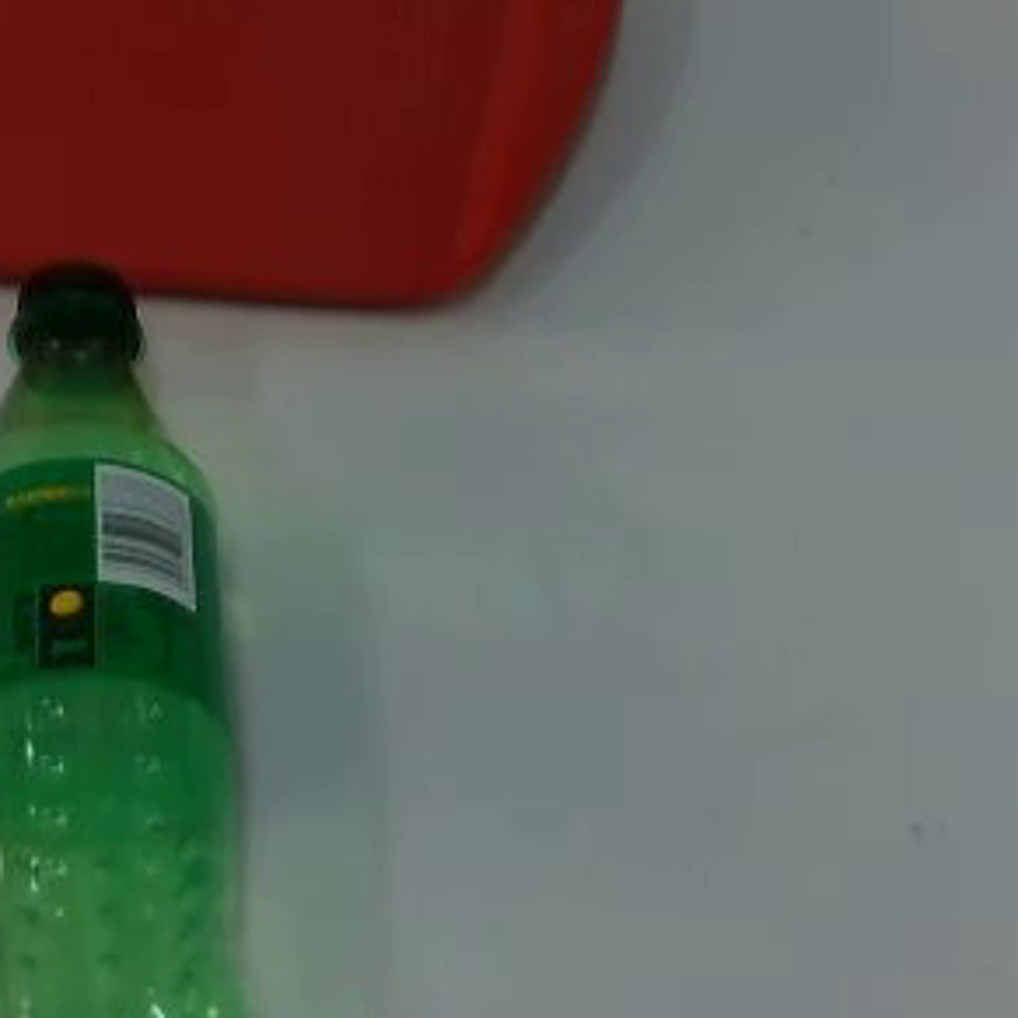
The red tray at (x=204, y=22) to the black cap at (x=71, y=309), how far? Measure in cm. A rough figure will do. roughly 17 cm
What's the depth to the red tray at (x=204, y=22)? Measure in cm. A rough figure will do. About 65 cm.
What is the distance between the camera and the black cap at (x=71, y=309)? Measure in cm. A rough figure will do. It's roughly 52 cm from the lens.
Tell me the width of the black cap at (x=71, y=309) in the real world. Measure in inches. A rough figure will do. Roughly 1 in.
